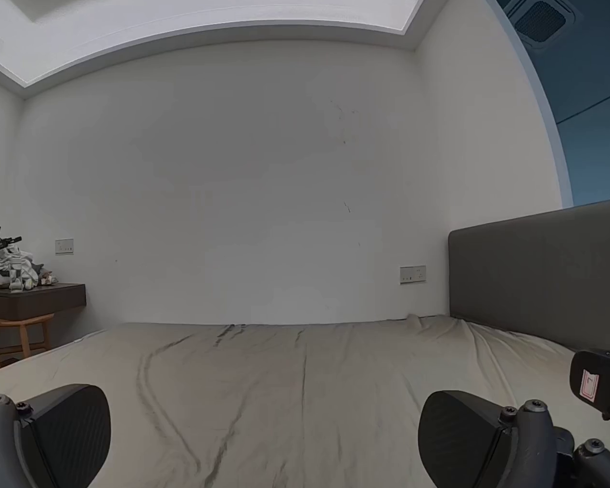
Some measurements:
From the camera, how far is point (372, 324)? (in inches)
Its depth is about 56.3 in.
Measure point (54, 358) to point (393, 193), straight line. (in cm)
Roughly 184.9 cm in a straight line.
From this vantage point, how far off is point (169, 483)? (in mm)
It's roughly 288 mm from the lens.
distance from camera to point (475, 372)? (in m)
It's 0.690 m away.
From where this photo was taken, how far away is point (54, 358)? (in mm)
It's roughly 658 mm from the lens.
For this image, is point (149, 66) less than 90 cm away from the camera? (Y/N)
N
